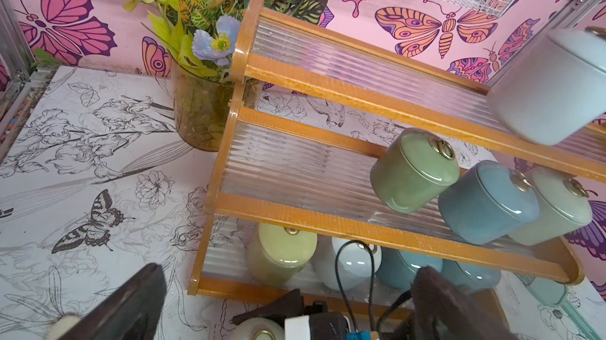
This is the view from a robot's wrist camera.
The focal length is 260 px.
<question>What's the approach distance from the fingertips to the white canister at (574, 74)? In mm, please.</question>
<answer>140 mm</answer>
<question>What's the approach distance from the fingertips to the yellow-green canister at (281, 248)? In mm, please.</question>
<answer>152 mm</answer>
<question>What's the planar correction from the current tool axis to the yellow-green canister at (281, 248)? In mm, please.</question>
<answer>left by 12 mm and down by 164 mm</answer>
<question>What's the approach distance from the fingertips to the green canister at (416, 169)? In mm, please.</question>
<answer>168 mm</answer>
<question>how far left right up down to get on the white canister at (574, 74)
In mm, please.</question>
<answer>right by 227 mm and up by 36 mm</answer>
